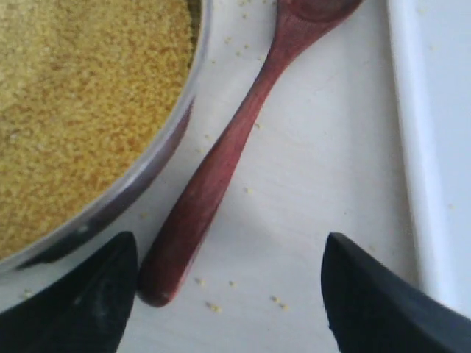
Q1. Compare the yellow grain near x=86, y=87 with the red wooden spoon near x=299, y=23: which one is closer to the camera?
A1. the yellow grain

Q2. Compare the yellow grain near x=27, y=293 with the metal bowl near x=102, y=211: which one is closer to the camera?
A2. the metal bowl

